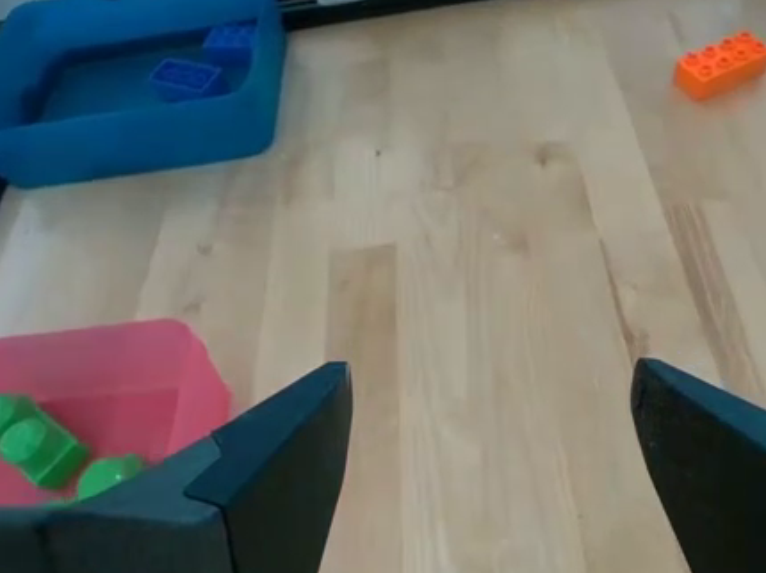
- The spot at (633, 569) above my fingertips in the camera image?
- No.
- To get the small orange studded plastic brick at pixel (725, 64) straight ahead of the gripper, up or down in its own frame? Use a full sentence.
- In gripper coordinates, pointing straight at the small orange studded plastic brick at pixel (725, 64) requires the gripper to move up.
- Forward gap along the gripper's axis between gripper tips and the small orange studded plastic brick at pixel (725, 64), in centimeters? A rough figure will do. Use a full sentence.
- The small orange studded plastic brick at pixel (725, 64) lies ahead of the gripper tips, along the gripper axis, by 38 cm.
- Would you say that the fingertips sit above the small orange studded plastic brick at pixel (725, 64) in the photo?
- No.
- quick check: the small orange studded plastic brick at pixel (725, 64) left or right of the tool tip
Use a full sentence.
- Relative to the end effector, the small orange studded plastic brick at pixel (725, 64) falls on the right.
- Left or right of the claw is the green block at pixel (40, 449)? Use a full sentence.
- Relative to the gripper, the green block at pixel (40, 449) is on the left.
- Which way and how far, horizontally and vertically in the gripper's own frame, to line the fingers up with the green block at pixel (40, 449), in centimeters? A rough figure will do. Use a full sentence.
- To line the gripper up with the green block at pixel (40, 449) in its own frame, it should move 24 cm left and 14 cm down.
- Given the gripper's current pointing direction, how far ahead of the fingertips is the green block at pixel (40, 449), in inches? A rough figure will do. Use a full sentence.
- The axial distance from the jaws to the green block at pixel (40, 449) is 7 in.
